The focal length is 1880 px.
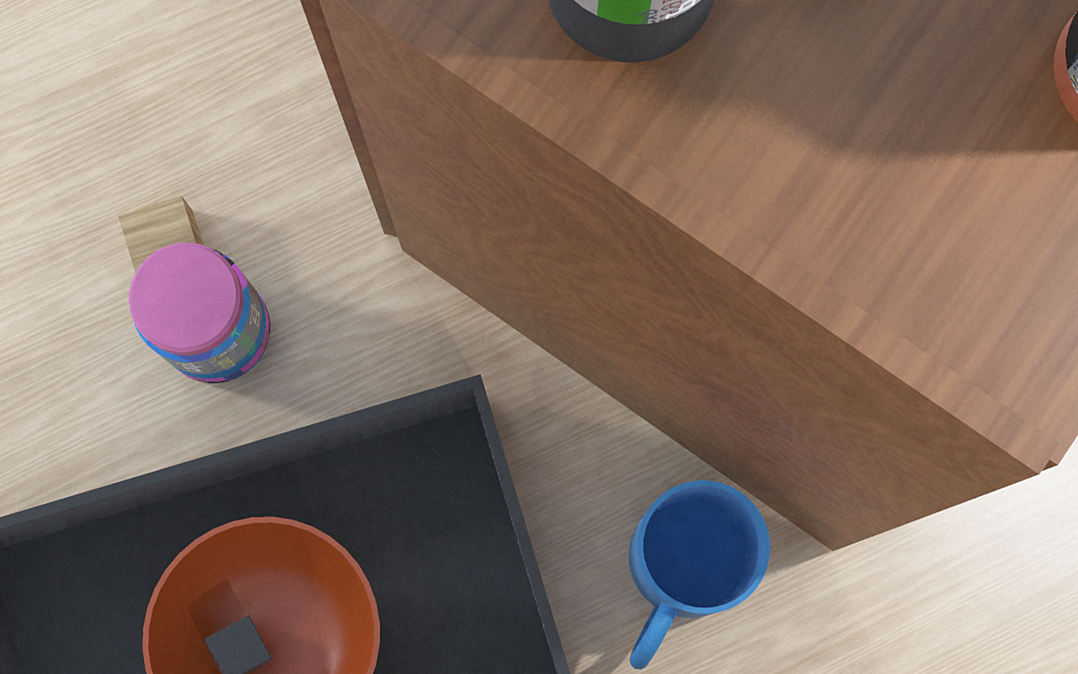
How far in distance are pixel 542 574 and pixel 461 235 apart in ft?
0.773

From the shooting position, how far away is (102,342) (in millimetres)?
1092

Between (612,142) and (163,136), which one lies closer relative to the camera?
(612,142)

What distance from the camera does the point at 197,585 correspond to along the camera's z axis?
3.345 ft

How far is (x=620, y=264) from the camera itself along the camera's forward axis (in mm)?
755

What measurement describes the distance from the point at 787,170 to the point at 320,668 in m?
0.489

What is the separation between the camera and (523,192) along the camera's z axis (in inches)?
29.61

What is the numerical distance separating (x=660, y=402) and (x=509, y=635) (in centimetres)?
17.0

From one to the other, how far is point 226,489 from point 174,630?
9.6cm

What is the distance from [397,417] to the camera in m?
1.035

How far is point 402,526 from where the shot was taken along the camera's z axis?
42.17 inches

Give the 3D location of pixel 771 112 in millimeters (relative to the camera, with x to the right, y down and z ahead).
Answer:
(81, -78, 652)

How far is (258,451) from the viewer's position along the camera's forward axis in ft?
3.301

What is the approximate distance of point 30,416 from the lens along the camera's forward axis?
1.085m

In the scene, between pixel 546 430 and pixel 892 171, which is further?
pixel 546 430

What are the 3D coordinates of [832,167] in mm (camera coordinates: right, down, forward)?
(101, -58, 648)

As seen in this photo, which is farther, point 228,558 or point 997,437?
point 228,558
